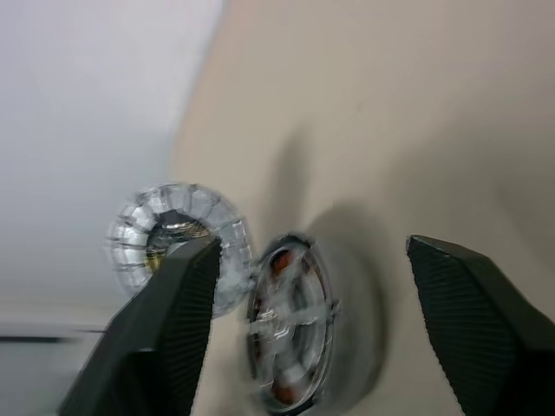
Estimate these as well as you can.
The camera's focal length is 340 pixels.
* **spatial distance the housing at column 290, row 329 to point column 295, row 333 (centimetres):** 0.5
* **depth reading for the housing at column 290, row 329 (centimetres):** 16.6
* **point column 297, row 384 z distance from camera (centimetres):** 15.2
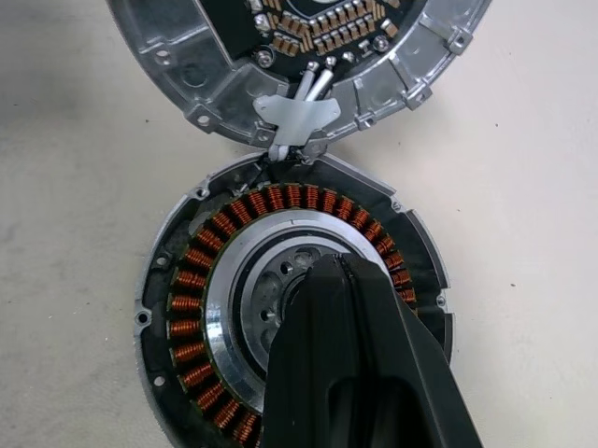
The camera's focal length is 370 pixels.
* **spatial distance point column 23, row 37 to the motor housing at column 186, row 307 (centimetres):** 9.7
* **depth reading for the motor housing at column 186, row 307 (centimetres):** 9.1
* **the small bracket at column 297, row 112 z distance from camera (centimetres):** 9.5
